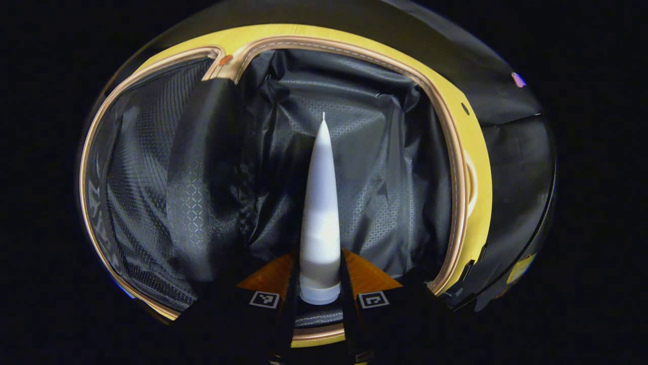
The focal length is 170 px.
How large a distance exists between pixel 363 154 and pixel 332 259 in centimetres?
11.4

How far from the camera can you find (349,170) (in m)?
0.15

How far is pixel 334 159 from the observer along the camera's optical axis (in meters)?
0.15

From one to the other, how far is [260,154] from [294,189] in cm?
4.5

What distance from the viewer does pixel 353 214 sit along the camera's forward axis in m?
0.15

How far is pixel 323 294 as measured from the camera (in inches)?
3.79

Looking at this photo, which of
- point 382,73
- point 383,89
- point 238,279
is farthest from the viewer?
point 383,89

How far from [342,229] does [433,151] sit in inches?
5.42

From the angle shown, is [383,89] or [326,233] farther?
[383,89]

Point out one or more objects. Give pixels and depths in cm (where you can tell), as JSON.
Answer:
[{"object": "open suitcase", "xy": [354, 152], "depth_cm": 15.4}, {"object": "white tube", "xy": [320, 203]}]

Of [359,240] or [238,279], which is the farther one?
[359,240]

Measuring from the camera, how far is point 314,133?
140mm

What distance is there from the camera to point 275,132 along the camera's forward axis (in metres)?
0.13

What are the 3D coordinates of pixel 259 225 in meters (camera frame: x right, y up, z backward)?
(-0.056, -0.041, -0.129)

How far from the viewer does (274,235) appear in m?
0.13

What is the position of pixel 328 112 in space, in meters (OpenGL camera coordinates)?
(0.005, 0.081, -0.145)

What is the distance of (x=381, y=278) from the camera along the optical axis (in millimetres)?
82

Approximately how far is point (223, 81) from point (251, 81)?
0.03 meters
